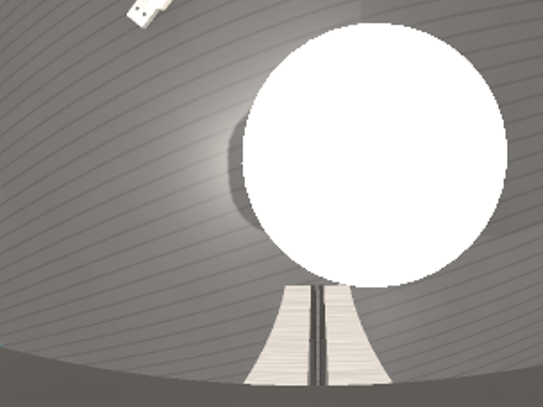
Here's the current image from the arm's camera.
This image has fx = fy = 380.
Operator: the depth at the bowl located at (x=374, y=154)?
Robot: Looks like 16 cm.
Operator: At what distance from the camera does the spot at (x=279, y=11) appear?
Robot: Around 16 cm.
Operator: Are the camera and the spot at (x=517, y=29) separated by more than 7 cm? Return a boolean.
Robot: true
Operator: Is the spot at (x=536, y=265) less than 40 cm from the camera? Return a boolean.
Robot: true
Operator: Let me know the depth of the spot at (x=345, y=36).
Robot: It's roughly 13 cm from the lens.
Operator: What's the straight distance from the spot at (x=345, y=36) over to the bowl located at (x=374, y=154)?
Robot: roughly 6 cm
